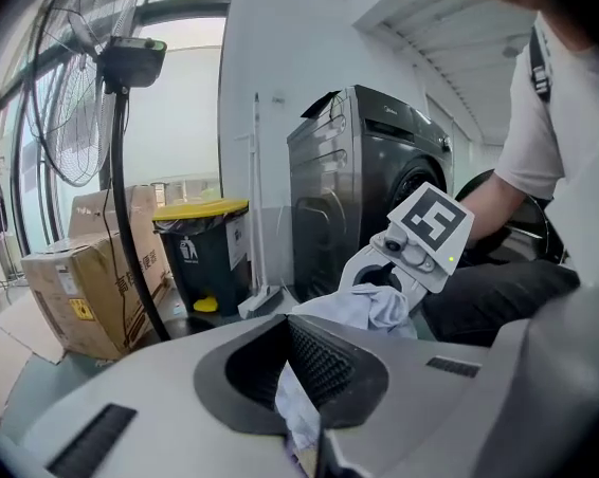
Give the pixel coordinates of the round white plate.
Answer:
round white plate not found
Where in the image can you see a washing machine?
Answer:
(377, 166)
